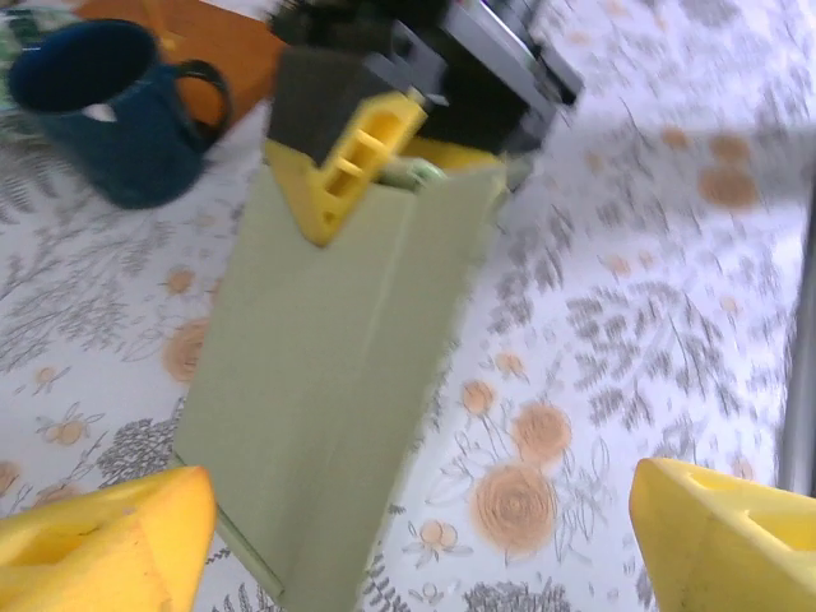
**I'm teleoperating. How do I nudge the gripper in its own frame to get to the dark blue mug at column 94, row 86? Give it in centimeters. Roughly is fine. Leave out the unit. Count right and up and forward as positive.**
-22, 6, 29

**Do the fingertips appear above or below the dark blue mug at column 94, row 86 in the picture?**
Below

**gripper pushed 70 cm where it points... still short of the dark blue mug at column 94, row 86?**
No

